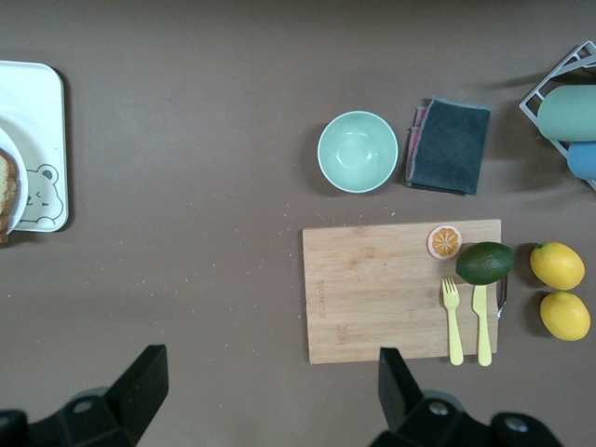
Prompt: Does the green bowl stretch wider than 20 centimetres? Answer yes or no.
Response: no

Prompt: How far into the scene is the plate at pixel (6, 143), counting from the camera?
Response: 56.4 centimetres

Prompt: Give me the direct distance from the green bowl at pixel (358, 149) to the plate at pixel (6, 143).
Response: 55.6 centimetres

